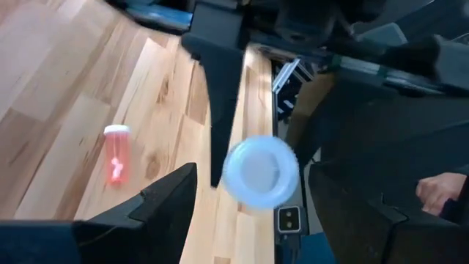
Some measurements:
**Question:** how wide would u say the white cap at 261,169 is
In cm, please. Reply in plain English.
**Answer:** The real width of the white cap at 261,169 is roughly 3.3cm.

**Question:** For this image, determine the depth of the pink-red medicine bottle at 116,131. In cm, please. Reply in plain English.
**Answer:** The pink-red medicine bottle at 116,131 appears at a camera distance of 27.5cm.

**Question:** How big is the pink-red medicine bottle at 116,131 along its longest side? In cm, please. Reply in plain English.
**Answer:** The maximum extent of the pink-red medicine bottle at 116,131 is roughly 6.7cm.

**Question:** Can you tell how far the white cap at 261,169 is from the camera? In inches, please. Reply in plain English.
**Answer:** From the lens, the white cap at 261,169 is about 4.1in away.

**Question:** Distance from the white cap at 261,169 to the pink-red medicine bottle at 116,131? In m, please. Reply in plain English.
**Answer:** The vector from the pink-red medicine bottle at 116,131 to the white cap at 261,169 has a length of 0.228m.

